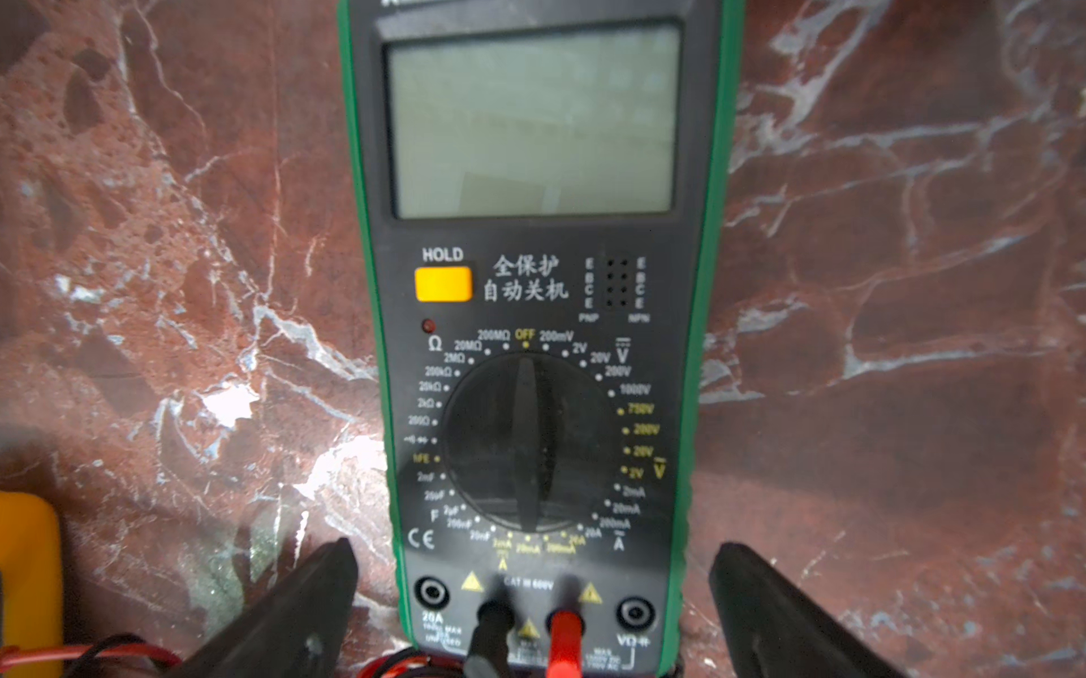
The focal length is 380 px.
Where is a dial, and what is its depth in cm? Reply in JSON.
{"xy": [529, 441], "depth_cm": 9.2}
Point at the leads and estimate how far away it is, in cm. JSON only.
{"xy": [563, 627], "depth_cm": 9.9}
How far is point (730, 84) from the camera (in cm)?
7.7
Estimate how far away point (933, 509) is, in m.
0.111
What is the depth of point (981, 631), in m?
0.115
